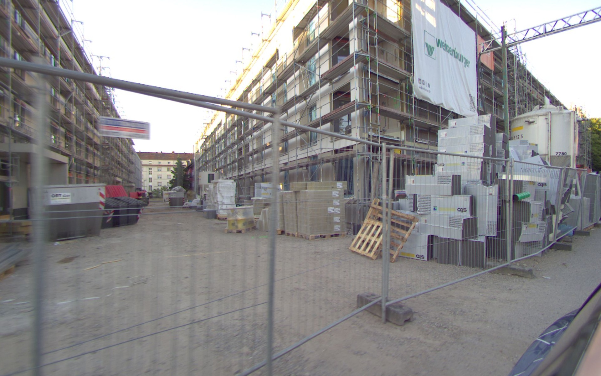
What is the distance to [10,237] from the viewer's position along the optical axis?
1171cm

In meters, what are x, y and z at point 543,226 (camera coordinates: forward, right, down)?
(6.59, 5.25, 0.86)

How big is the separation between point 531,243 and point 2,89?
20.3m

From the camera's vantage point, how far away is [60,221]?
9.83 m

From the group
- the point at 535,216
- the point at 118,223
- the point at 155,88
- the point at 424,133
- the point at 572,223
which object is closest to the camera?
the point at 155,88

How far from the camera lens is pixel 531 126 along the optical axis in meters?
13.9

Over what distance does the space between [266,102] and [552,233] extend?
8.34 m

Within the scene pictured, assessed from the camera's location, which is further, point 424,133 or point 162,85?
point 424,133

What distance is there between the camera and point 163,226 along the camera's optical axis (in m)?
13.9

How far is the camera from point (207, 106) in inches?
71.5

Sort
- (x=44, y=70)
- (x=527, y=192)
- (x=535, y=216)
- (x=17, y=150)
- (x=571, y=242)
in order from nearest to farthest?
(x=44, y=70) → (x=527, y=192) → (x=535, y=216) → (x=571, y=242) → (x=17, y=150)

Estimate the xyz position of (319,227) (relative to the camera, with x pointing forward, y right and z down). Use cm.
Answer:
(880, 65, 118)

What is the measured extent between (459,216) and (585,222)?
7.42 meters

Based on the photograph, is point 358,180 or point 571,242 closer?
point 571,242

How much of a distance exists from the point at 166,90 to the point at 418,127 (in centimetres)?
1831

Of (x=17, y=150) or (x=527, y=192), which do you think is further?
(x=17, y=150)

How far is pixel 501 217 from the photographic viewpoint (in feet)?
21.6

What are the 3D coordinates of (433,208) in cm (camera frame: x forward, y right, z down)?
(648, 286, 48)

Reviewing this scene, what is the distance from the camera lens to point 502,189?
6.38 meters

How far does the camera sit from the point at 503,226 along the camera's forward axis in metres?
6.53

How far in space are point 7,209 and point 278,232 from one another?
13.4 metres

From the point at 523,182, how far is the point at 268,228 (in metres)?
7.91

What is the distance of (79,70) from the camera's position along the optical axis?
4.61ft
